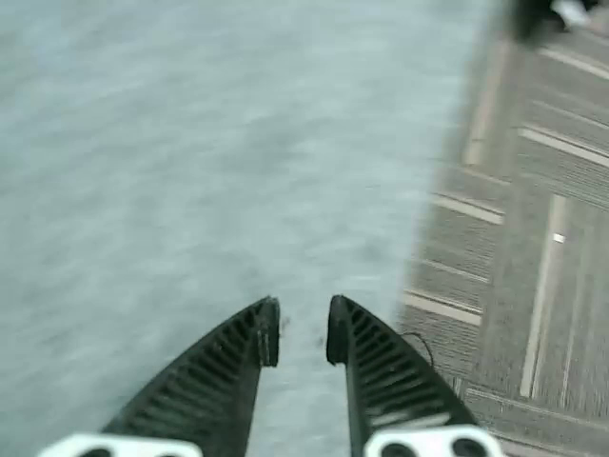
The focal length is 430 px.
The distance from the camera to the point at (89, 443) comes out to 3 inches.
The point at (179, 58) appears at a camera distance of 8 inches.
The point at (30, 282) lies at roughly 7 inches from the camera.
